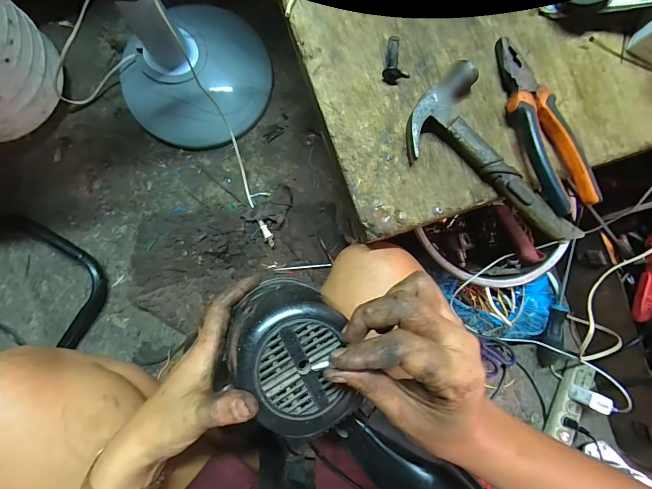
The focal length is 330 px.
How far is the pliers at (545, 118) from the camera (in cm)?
33.2
